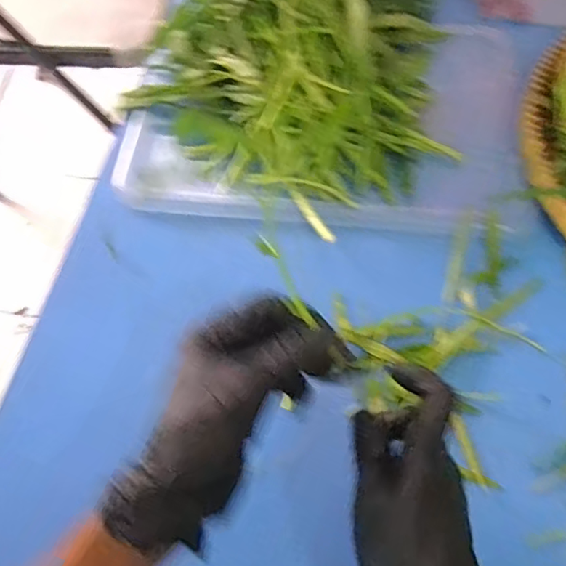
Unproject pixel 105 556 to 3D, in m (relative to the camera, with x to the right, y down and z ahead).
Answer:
(-0.089, 0.137, 0.289)

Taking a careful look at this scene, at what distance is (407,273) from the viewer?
0.475 metres

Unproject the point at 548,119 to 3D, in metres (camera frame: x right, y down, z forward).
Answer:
(0.249, -0.153, 0.518)

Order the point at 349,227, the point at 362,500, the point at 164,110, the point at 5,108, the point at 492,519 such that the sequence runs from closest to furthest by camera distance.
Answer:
the point at 362,500, the point at 492,519, the point at 349,227, the point at 164,110, the point at 5,108

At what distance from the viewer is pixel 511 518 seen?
1.293 ft

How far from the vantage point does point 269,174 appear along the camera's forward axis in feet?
1.690

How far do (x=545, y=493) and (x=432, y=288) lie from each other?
0.170m

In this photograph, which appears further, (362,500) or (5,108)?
(5,108)

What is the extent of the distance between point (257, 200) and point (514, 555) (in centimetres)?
33.7

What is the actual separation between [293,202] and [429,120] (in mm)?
169

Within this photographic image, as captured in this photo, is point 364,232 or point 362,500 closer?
point 362,500

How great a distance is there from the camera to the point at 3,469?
422 mm

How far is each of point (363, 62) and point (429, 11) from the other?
0.180m

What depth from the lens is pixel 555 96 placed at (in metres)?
0.522

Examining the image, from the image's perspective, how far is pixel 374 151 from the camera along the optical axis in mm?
510

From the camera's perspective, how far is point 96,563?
0.288 meters

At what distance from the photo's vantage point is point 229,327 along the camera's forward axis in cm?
32.0

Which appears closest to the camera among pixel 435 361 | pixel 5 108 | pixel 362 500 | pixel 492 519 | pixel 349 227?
pixel 362 500

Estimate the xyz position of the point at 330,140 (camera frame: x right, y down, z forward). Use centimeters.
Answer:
(4.3, -12.8, 50.1)

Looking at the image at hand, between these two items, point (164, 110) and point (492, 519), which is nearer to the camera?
point (492, 519)

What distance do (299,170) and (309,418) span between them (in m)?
0.221

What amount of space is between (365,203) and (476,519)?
0.269 metres

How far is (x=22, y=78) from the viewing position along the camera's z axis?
1.253 m
